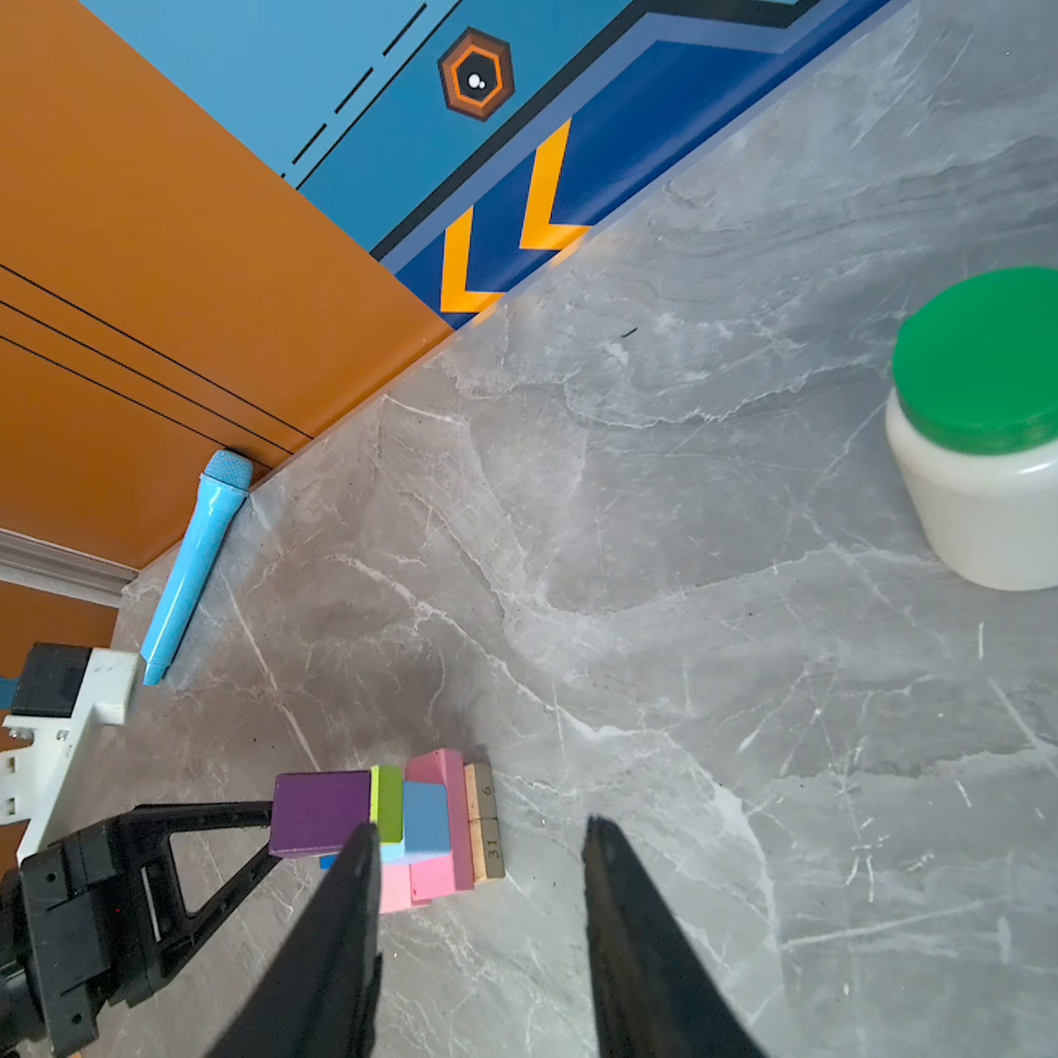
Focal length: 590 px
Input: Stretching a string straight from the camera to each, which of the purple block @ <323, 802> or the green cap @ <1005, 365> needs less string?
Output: the green cap
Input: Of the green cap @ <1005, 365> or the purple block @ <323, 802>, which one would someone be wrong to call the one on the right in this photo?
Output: the purple block
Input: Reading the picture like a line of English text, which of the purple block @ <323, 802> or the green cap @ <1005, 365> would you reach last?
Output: the green cap
